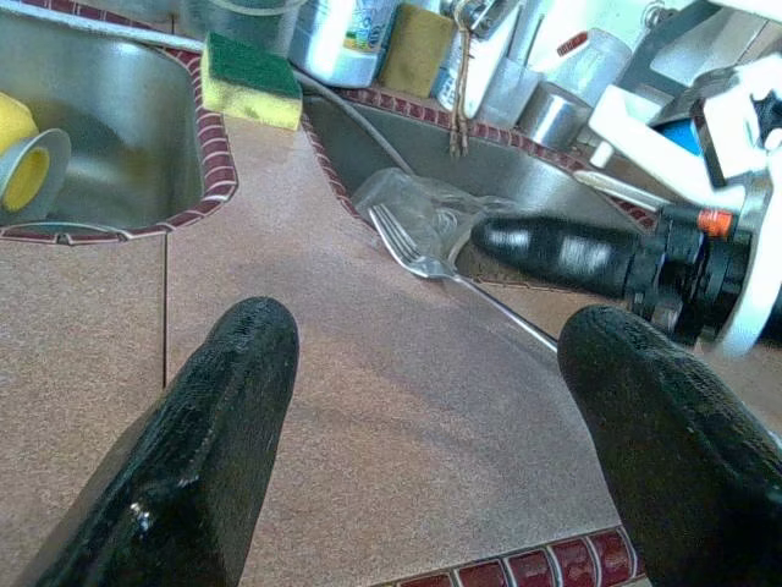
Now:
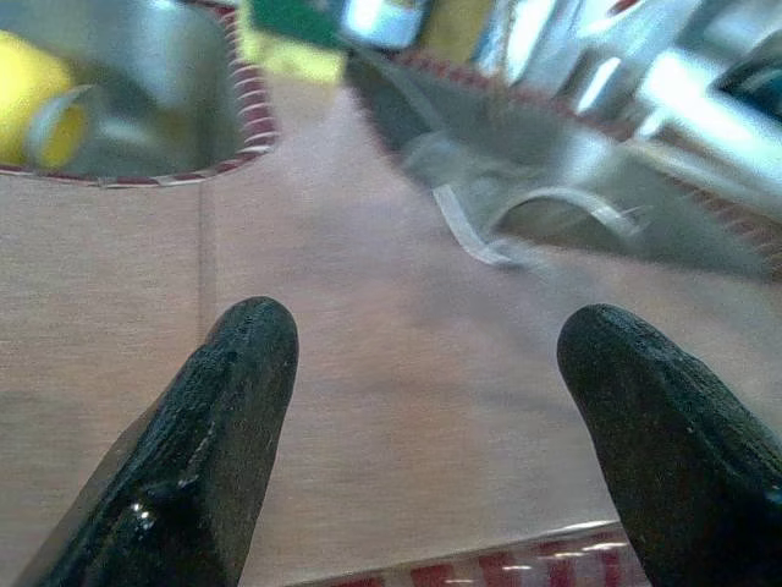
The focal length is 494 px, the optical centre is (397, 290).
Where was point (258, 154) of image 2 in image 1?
[219, 203]
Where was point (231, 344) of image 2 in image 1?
on the gripper
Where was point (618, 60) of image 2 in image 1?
[568, 95]
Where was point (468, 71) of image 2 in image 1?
[427, 108]
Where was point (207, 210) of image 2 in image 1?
[168, 262]
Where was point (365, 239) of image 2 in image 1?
[321, 282]
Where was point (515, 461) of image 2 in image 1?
[457, 492]
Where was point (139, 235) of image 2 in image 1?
[102, 289]
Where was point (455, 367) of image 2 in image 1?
[403, 404]
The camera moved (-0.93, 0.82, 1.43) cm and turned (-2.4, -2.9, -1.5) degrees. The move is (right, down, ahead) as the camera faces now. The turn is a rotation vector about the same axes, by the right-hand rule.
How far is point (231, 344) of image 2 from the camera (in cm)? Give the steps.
In image 1: it moves with the camera, so can't triangulate
Depth ≈ 8.1 cm
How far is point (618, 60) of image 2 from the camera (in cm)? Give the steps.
In image 1: (568, 95)
Lens distortion: small
Corrected for the turn = (568, 95) rotated by (2.4, 2.9, 1.5) degrees = (605, 72)
Disparity in x = 605 − 618 = -13 px
Pixels from centre = 605 − 397 = 208 px
Depth = (focal length × move right − pixels from centre × move ahead) ÷ disparity = (494 × (-0.93) − 208 × 1.43) ÷ (-13) = (-459.42 − 297.44) ÷ (-13) = -756.86 ÷ (-13) = 58.2 cm
